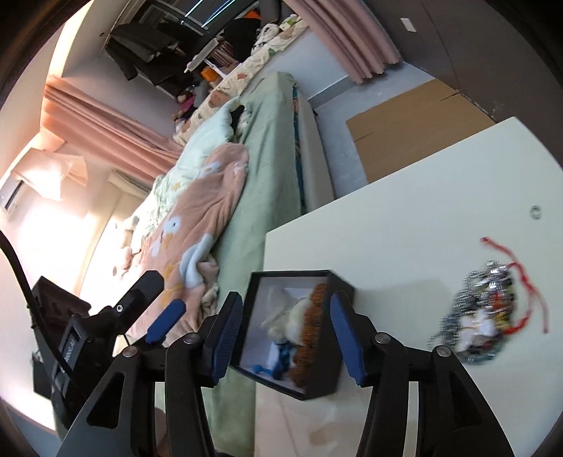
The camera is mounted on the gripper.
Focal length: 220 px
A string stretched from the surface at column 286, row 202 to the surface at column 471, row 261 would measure 39 cm.
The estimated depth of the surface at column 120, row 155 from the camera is 156 cm.
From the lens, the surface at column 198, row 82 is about 182 cm away.
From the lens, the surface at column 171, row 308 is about 20 cm away.
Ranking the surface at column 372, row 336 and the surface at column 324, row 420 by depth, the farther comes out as the surface at column 324, row 420.
